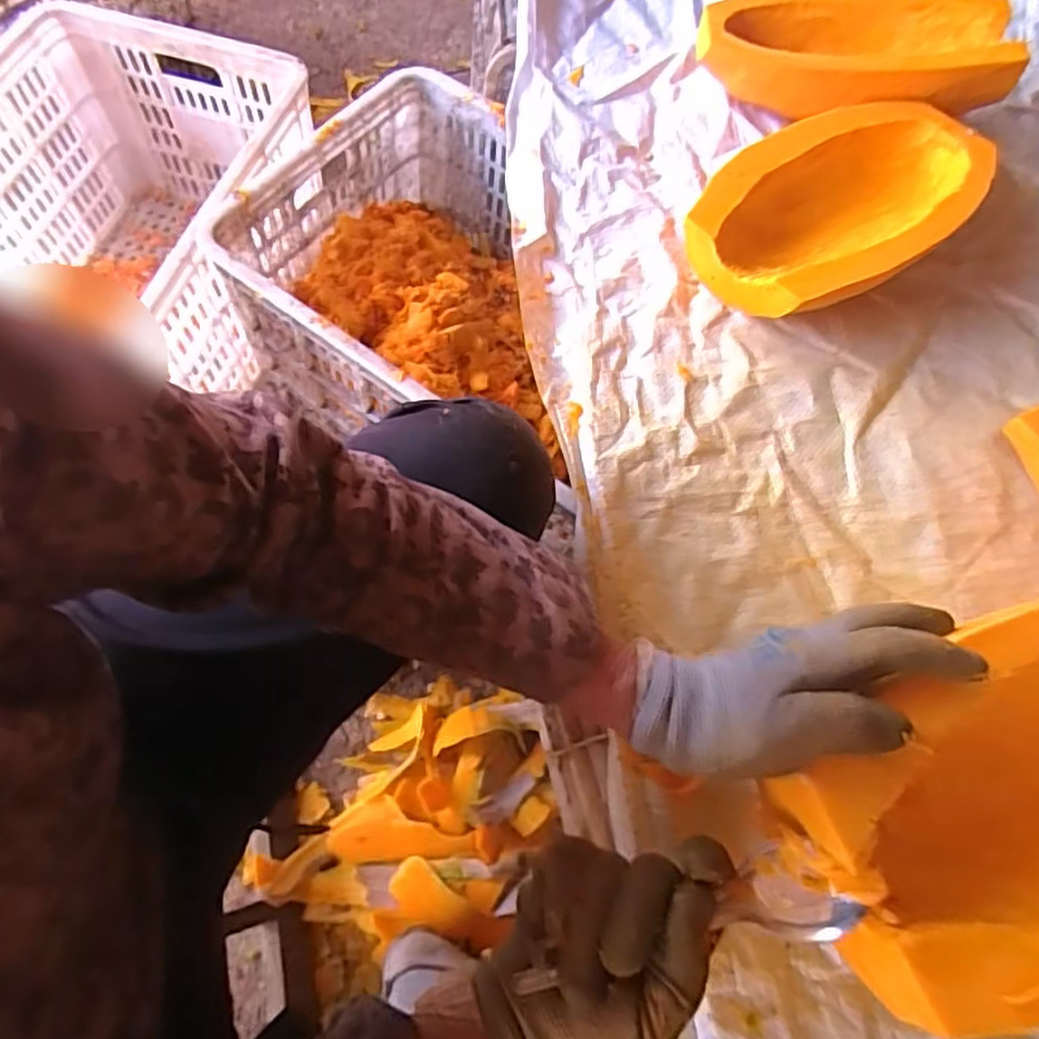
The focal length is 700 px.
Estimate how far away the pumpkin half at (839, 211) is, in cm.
56.8
